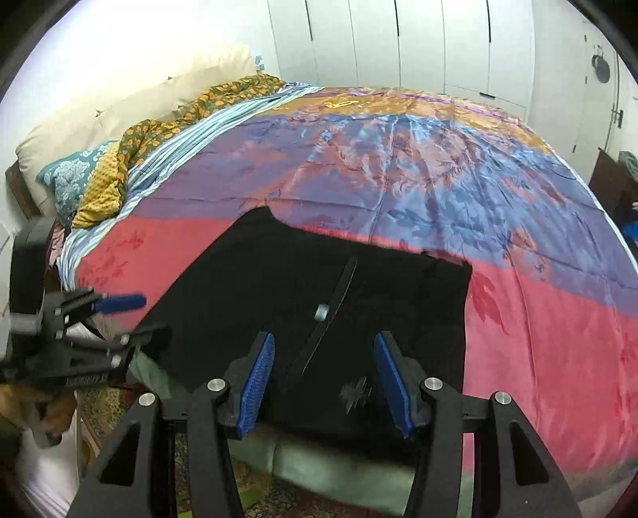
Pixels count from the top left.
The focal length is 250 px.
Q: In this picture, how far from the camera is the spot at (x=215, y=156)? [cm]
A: Maybe 63.4 centimeters.
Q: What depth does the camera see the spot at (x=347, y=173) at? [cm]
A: Around 45.7 centimeters.
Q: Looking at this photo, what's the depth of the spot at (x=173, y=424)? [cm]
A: That's 6.1 centimeters.
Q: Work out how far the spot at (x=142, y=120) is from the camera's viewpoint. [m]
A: Roughly 0.764 meters from the viewpoint.
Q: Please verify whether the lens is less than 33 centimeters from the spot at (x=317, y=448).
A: Yes.
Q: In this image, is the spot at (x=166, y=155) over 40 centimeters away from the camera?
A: Yes.
